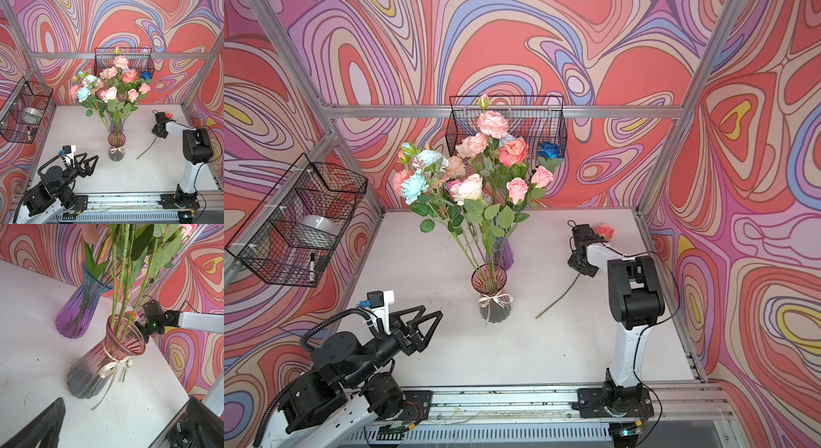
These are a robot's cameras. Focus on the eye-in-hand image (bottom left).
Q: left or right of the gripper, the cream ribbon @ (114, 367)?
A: Left, that's it.
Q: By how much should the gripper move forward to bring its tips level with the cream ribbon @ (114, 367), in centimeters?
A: 14.9 centimeters forward.
